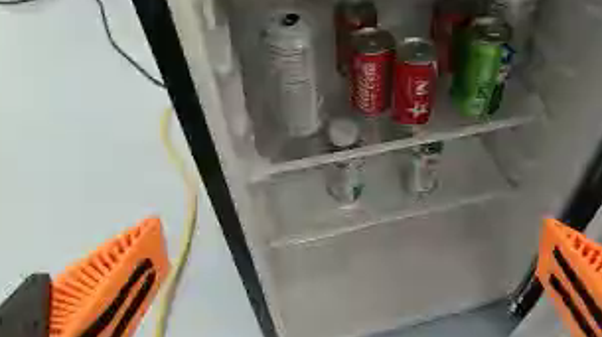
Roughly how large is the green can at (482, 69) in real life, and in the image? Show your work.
Real size: about 12.9 cm
Endpoints: (476, 118), (490, 16)
Apparent size = sqrt((490 - 476)^2 + (118 - 16)^2) = 103 px
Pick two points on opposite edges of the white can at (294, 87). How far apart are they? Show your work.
Real size: about 15.3 cm
Endpoints: (284, 10), (301, 135)
Apparent size = sqrt((301 - 284)^2 + (135 - 10)^2) = 126 px
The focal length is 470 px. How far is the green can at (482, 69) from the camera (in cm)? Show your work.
Distance from the camera = focal length * real size / apparent size = 470 * 12.9 / 103 = 58.9 cm
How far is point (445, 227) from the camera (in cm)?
91.8
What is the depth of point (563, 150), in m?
0.619
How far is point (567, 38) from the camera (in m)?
0.561
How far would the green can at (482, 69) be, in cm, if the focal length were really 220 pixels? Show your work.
Distance from the camera = focal length * real size / apparent size = 220 * 12.9 / 103 = 27.6 cm
